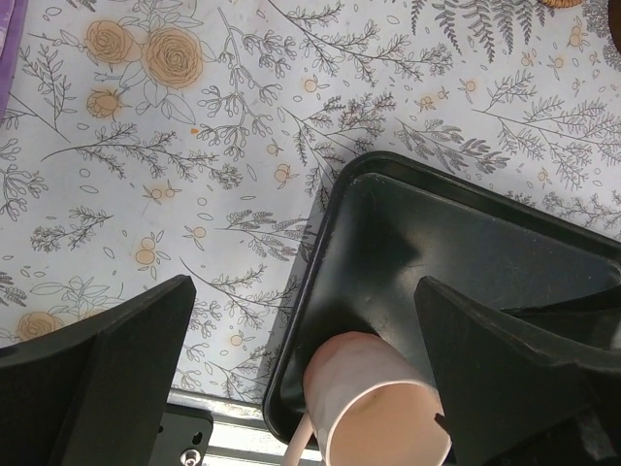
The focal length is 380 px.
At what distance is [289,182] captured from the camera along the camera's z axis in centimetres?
28.6

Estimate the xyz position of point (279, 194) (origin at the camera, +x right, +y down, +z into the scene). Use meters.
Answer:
(-0.025, -0.033, 0.286)

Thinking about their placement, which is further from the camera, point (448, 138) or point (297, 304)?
point (448, 138)

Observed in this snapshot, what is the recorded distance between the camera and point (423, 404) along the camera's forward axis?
0.268 meters

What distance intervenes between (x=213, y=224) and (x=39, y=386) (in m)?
0.217

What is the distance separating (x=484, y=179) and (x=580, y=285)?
0.156 metres

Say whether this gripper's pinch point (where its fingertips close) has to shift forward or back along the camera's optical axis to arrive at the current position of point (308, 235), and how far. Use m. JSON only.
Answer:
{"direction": "forward", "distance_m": 0.147}

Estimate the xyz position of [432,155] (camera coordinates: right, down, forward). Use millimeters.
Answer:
(98, -68, 309)

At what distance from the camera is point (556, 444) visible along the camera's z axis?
0.068m

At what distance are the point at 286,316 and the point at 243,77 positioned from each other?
0.182 m

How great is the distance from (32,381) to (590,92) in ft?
1.409

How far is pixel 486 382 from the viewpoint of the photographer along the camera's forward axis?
0.091m

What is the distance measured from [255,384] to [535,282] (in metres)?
0.272

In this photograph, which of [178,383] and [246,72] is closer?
[246,72]

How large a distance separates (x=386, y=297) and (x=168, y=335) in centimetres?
22.5

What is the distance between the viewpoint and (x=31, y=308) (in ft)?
0.850

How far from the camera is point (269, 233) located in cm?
28.9

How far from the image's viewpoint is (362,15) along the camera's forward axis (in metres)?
0.278

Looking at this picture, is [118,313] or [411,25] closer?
[118,313]

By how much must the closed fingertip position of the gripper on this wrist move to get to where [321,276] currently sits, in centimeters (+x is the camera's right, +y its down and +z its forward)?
(1.1, 1.2, 15.3)

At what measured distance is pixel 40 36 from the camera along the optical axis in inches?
9.25

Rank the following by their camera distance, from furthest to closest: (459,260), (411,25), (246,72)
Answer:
1. (459,260)
2. (411,25)
3. (246,72)

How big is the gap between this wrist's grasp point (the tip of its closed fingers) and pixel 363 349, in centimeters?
14.7

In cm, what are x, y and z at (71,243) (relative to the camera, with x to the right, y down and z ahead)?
(-16.7, 0.4, 25.8)

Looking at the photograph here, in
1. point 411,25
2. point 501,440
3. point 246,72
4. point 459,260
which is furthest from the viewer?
point 459,260

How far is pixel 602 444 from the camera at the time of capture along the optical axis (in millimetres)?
59

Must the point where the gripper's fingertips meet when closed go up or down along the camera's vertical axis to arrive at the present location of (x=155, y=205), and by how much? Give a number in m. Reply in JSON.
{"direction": "up", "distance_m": 0.042}
